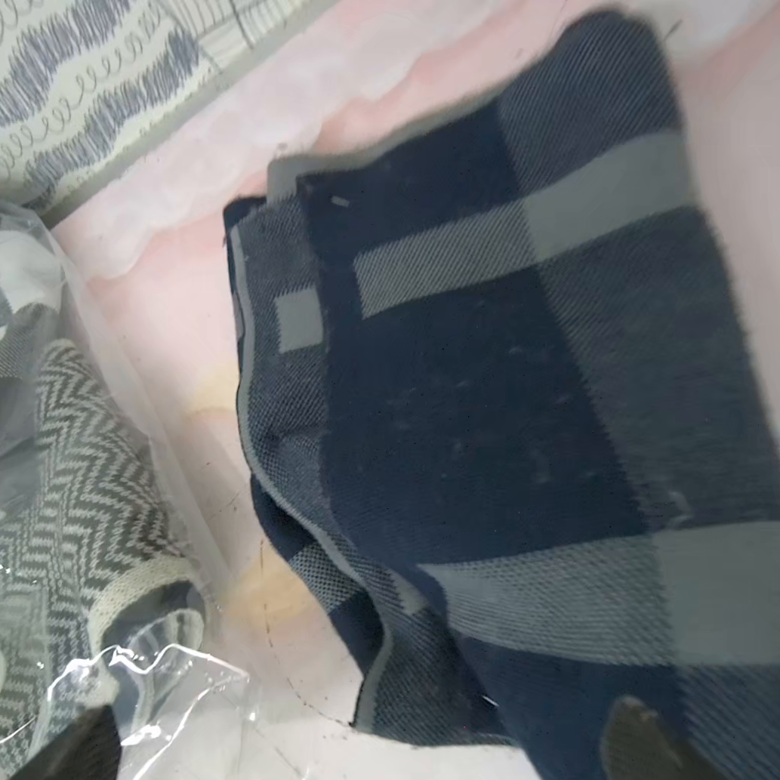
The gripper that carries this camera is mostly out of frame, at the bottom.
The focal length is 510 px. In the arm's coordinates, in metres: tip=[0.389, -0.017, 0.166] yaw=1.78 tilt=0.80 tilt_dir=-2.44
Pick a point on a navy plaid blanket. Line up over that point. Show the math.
Navy plaid blanket: pixel (538, 393)
Going straight down, the gripper lands at: (475, 658)
Gap right in the picture ~ 0.027 m
Gap up in the picture ~ 0.089 m
Picture right, in the arm's axes = (cos(yaw), sin(yaw)) = (cos(1.78), sin(1.78)) = (-0.208, 0.978)
Picture up, in the arm's axes = (-sin(yaw), cos(yaw)) = (-0.978, -0.208)
Move = gap right * picture right + gap up * picture up = 0.027 * (-0.208, 0.978) + 0.089 * (-0.978, -0.208) = (-0.093, 0.008) m
Goal = tip + move = (0.389, -0.017) + (-0.093, 0.008) = (0.296, -0.009) m
Distance to move = sqrt((-0.093)**2 + 0.008**2) = 0.093 m
Lined up already (within 0.02 m)? 0.093 >= 0.02, so no
